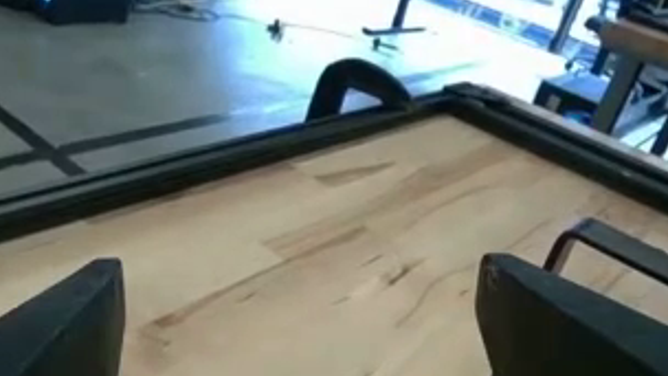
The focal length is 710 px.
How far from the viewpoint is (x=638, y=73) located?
197.4 cm

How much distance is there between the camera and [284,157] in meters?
0.60

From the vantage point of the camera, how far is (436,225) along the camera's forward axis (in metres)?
0.57

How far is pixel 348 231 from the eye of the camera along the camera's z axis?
1.694 feet

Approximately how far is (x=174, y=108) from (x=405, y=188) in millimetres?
2077

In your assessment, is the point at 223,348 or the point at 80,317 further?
the point at 223,348

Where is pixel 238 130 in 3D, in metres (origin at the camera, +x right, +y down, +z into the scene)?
(-0.349, -0.207, 2.557)

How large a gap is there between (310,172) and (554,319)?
0.51 metres

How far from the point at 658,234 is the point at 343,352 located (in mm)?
407

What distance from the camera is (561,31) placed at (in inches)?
148.70

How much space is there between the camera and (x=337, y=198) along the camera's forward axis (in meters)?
0.56

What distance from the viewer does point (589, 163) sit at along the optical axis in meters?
0.77

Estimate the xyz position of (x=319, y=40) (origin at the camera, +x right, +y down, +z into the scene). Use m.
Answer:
(-0.084, -0.791, 3.830)

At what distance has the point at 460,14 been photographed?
3963 millimetres

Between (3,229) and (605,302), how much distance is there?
1.217 ft

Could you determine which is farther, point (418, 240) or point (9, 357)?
point (418, 240)

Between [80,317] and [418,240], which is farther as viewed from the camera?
[418,240]

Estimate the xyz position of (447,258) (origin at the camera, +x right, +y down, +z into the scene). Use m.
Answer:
(0.079, 0.050, 0.526)

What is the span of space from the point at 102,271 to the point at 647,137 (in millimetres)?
2629

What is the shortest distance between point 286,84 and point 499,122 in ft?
7.87

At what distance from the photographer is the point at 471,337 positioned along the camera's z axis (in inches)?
17.52

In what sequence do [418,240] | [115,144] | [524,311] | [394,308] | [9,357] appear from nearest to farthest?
1. [9,357]
2. [524,311]
3. [394,308]
4. [418,240]
5. [115,144]

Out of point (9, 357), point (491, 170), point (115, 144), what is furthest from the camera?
point (115, 144)
